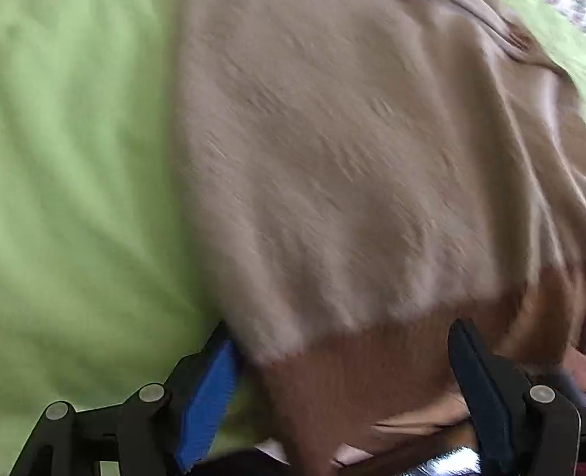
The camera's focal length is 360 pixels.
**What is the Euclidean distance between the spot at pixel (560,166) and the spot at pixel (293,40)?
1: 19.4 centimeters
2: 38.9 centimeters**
1

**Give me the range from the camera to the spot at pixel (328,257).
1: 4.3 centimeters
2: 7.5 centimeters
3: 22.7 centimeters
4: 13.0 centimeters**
4

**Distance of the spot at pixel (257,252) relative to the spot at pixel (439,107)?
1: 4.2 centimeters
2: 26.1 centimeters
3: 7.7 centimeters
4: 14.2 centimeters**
4

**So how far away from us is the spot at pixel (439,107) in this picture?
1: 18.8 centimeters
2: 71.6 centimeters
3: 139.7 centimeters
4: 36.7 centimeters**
1

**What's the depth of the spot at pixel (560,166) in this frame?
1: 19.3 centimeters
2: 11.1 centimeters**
1

